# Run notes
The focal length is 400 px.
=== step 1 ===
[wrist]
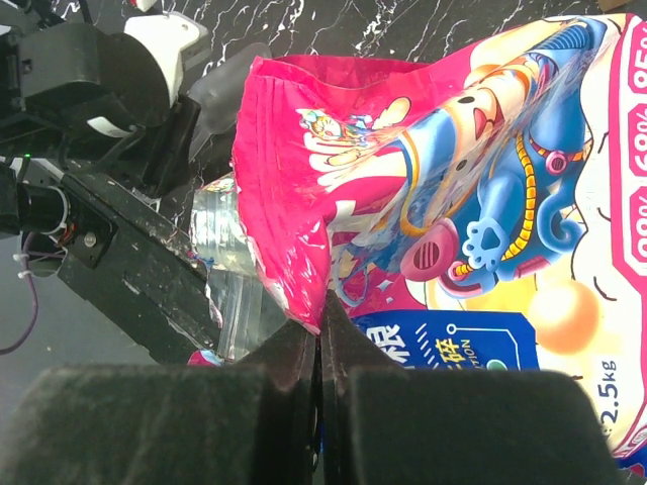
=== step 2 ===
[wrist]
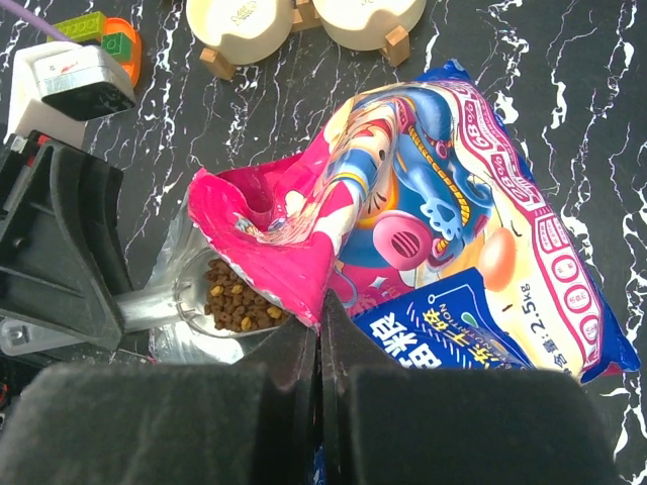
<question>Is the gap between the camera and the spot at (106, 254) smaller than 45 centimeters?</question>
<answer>yes</answer>
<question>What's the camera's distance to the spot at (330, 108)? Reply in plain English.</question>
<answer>I'd say 47.3 centimeters.</answer>
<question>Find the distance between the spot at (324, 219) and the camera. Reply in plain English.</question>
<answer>12.9 centimeters.</answer>
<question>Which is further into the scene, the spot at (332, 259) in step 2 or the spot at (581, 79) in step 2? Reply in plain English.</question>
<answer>Farther: the spot at (581, 79) in step 2</answer>
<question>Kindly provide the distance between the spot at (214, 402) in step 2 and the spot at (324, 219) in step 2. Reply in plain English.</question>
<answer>Looks like 10.0 centimeters.</answer>
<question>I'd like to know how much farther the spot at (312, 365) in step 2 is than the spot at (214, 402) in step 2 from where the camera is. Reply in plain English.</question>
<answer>It's 5.0 centimeters farther away.</answer>
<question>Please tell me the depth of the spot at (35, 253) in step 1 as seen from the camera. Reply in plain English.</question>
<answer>Somewhere near 55.7 centimeters.</answer>
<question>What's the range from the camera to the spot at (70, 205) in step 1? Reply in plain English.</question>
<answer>About 52.7 centimeters from the camera.</answer>
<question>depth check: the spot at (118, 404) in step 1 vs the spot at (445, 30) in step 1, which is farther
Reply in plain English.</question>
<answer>I'd go with the spot at (445, 30) in step 1.</answer>
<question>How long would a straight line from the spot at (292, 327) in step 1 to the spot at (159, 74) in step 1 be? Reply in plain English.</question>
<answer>That's roughly 22.9 centimeters.</answer>
